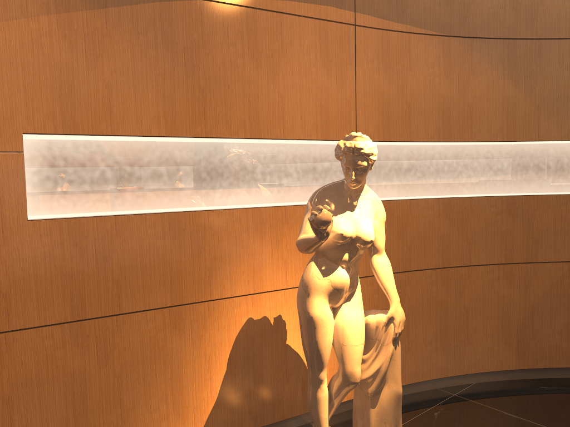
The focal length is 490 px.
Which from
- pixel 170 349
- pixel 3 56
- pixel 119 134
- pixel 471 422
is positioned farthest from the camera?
pixel 471 422

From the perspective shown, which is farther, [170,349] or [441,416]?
[441,416]

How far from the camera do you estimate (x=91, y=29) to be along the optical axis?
2.41 metres

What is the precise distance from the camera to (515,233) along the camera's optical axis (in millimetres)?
3724

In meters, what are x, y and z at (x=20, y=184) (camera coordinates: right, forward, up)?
(-1.23, 2.29, 0.13)

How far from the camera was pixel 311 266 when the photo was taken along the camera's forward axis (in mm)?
2482

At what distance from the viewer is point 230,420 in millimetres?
2907

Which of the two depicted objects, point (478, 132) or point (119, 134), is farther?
point (478, 132)

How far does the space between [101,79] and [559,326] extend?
3.65 metres

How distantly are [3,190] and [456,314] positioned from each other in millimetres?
3052

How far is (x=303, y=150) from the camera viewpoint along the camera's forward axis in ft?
10.0

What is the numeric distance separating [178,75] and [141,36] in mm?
258

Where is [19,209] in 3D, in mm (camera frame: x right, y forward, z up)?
(-1234, 2296, 19)

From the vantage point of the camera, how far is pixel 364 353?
2.65 m

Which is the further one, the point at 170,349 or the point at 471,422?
the point at 471,422

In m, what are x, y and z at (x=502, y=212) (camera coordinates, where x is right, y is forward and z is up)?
(1.63, 3.70, 0.01)

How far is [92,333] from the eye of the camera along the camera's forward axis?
2489 millimetres

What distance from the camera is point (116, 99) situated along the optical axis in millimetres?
2484

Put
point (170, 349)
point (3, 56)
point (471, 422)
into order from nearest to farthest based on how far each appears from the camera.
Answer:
point (3, 56), point (170, 349), point (471, 422)

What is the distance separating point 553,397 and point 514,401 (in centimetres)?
30

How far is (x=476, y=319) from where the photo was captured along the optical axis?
12.2 ft

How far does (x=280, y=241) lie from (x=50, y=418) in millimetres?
1521

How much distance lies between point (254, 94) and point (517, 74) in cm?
207
